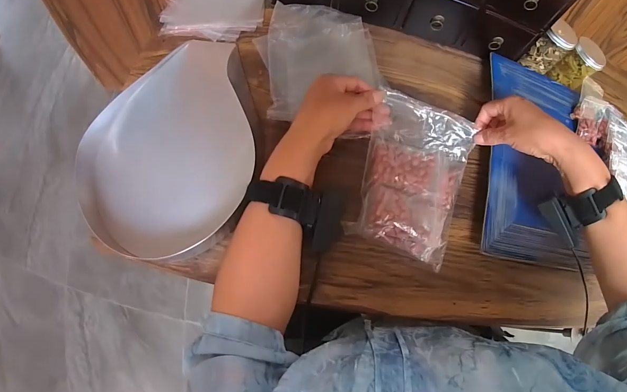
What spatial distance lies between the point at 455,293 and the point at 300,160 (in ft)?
0.774

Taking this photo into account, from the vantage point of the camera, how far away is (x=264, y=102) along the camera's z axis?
15.89 inches

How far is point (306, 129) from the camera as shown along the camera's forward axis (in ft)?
1.036

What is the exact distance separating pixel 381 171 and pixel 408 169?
33 millimetres

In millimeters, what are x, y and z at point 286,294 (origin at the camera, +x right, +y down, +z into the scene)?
(-30, 98, 319)

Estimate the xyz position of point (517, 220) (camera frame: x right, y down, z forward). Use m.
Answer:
(0.259, 0.029, 0.357)

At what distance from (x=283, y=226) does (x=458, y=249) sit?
0.211 meters

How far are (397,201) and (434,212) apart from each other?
0.045 metres

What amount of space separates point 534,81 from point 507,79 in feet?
0.209

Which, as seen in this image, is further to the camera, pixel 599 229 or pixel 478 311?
pixel 478 311

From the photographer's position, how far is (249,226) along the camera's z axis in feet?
0.993

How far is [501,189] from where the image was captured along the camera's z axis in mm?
360

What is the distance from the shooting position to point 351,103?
1.126 ft

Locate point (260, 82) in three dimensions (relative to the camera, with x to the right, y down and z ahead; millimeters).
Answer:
(-76, -148, 413)

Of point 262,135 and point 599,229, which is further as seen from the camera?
point 262,135

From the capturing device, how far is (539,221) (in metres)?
0.359

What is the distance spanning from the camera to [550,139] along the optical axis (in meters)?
0.262

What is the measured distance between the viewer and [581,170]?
241 mm

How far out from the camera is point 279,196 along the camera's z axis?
0.304 m

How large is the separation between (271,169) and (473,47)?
0.371 metres
